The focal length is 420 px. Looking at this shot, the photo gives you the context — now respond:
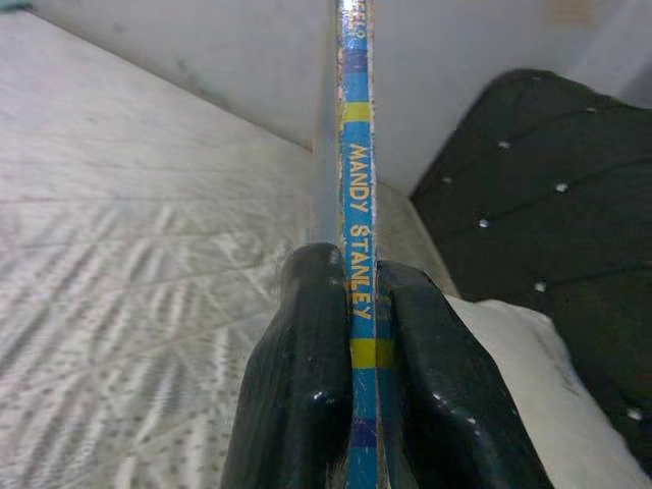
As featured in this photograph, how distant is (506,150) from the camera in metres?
1.076

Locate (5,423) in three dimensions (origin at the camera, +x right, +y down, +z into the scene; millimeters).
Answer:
(-287, 161, 364)

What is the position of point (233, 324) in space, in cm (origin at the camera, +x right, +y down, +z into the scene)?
(-13.8, 11.8, 59.0)

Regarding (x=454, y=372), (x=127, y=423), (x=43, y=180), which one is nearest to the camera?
(x=454, y=372)

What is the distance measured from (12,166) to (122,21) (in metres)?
0.715

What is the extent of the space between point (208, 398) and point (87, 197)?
383mm

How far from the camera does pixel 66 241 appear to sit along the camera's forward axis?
1.815 feet

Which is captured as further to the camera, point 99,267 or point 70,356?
point 99,267

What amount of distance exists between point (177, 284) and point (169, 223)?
0.471 ft

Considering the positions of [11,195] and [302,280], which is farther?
[11,195]

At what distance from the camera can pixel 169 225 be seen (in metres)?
0.688

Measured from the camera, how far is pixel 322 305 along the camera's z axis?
7.0 centimetres

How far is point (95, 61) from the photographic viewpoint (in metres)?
1.037

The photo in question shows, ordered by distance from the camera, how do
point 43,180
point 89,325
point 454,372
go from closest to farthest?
point 454,372, point 89,325, point 43,180

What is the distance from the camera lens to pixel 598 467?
0.471m

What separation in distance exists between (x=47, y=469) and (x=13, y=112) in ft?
2.090

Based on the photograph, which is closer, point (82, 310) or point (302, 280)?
point (302, 280)

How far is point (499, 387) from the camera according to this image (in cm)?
6.2

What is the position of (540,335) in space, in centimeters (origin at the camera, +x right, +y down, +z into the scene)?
(35.4, 15.8, 69.3)

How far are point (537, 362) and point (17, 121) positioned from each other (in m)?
0.927

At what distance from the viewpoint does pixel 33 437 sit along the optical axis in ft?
1.199

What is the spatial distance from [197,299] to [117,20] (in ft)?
3.122

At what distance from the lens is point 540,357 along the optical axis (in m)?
0.621
